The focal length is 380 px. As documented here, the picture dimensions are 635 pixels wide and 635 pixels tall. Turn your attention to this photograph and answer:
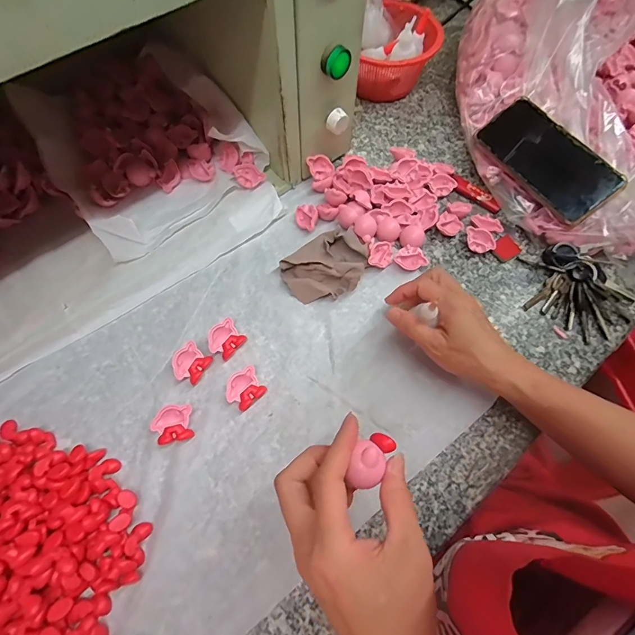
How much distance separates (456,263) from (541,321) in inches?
4.39

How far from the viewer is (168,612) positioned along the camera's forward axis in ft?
0.991

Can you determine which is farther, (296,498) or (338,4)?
(338,4)

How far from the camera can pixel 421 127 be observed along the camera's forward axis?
53.8cm

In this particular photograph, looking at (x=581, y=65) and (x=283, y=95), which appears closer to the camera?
(x=283, y=95)

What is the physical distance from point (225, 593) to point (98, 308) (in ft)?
0.981

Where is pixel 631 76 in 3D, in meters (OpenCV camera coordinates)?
(0.460, -0.352, 0.551)

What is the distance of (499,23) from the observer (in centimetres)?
47.5

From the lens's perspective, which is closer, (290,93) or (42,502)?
(42,502)

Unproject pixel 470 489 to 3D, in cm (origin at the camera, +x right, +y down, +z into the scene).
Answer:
(13.9, 15.6, 34.2)

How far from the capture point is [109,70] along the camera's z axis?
476 millimetres

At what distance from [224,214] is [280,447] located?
0.901 feet

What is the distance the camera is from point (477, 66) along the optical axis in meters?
0.482

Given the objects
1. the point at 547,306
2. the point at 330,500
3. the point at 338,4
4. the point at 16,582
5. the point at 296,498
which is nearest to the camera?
the point at 330,500

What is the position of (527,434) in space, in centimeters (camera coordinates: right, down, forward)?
(20.2, 11.2, 36.1)

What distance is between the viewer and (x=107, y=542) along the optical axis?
0.302m

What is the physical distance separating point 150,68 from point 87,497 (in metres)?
0.499

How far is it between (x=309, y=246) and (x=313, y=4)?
8.47 inches

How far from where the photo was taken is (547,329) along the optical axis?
40.9 centimetres

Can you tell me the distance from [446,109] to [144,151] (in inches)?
16.73

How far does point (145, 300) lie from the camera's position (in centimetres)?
41.6

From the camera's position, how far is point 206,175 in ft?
1.514

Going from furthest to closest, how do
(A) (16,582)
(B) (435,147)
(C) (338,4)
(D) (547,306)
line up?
(B) (435,147) → (D) (547,306) → (C) (338,4) → (A) (16,582)
